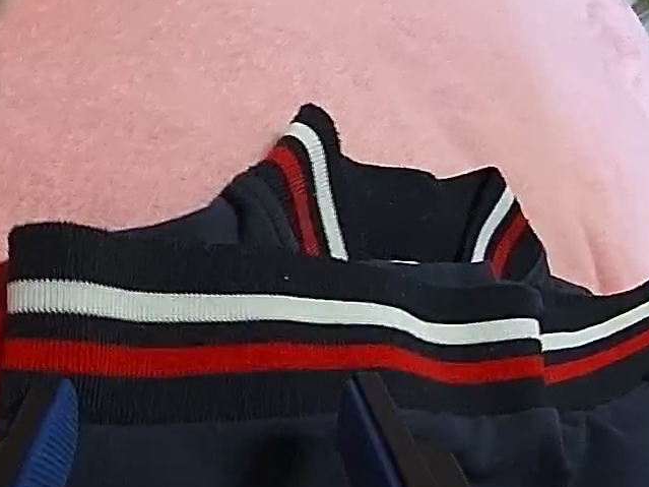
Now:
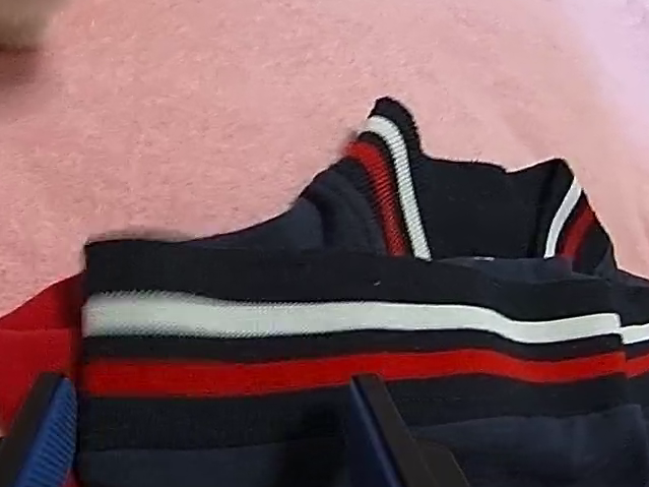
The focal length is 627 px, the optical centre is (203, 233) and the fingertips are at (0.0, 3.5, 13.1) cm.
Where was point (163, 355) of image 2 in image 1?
[81, 338]
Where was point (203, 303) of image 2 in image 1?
[122, 290]
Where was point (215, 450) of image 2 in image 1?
[120, 436]
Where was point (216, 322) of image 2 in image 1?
[133, 308]
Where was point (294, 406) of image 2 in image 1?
[202, 390]
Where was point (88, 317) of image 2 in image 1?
[12, 301]
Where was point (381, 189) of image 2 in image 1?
[297, 191]
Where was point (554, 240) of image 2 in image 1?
[482, 246]
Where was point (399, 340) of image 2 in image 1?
[304, 332]
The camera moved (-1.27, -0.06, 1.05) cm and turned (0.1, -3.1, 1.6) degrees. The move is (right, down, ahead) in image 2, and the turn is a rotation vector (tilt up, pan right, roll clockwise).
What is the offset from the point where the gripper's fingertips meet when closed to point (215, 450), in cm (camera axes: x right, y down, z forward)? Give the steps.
Same point in image 1: (120, 436)
Lens distortion: too large to triangulate
Estimated depth: about 12.5 cm
Right of the camera: about 0.3 cm
Down from the camera: about 4.5 cm
Offset = (right, down, depth) - fingertips = (0.3, 4.5, 12.5) - (0.0, 3.5, 13.1) = (0.3, 1.0, -0.6) cm
Between the fingers? yes
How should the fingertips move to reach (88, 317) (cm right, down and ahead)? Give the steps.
Same point in image 1: (12, 301)
Lens distortion: too large to triangulate
Estimated depth: about 12.6 cm
Right of the camera = (x - centre x) * depth / focal length = (88 - 203) * 12.6 / 627 = -2.3 cm
Down from the camera = (y - centre y) * depth / focal length = (317 - 233) * 12.6 / 627 = 1.7 cm
Offset = (right, down, depth) - fingertips = (-2.3, 1.7, 12.6) - (0.0, 3.5, 13.1) = (-2.3, -1.8, -0.5) cm
Between the fingers? maybe
